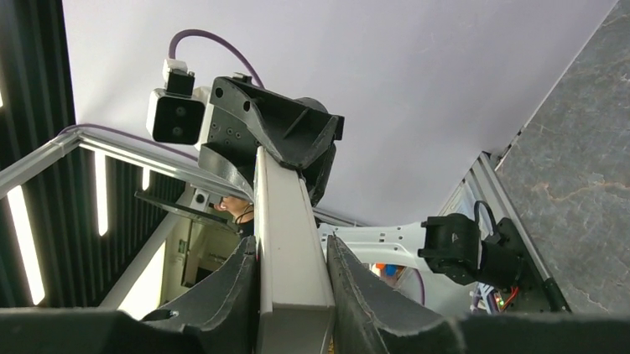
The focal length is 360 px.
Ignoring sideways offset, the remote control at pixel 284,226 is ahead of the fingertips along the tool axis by 6 millimeters.
